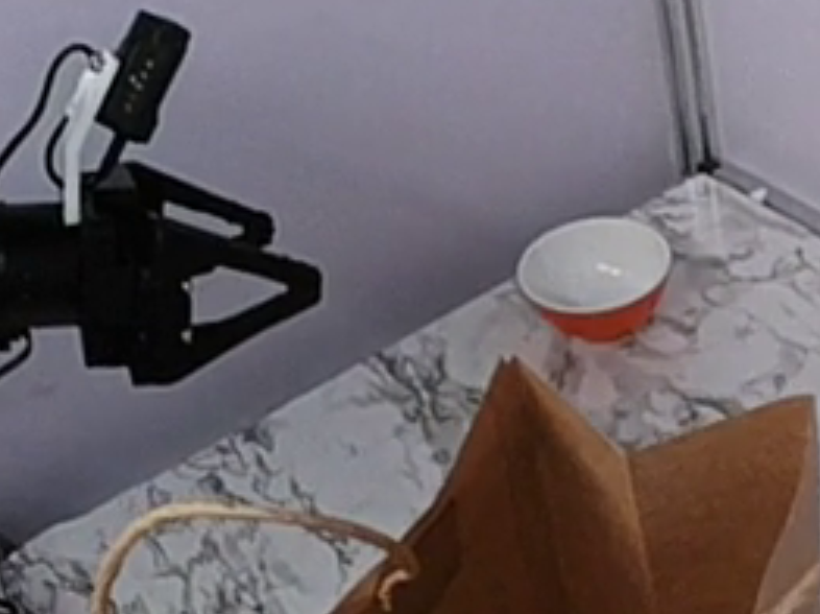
depth reading for the brown bag at 636,577 (millimetres): 340
the orange bowl at 615,252 span across (millimetres): 113
